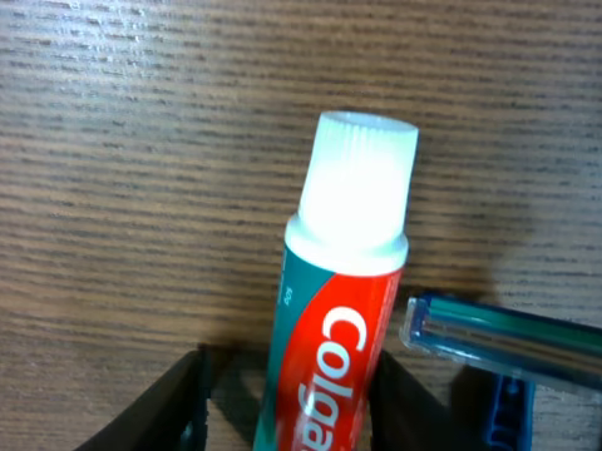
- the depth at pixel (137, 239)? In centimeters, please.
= 9.1
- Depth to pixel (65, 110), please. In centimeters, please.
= 8.2
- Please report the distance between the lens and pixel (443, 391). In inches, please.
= 4.0
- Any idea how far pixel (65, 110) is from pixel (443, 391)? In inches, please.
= 4.2
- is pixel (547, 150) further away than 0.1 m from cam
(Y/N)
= N.
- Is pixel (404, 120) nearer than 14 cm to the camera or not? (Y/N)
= Y.
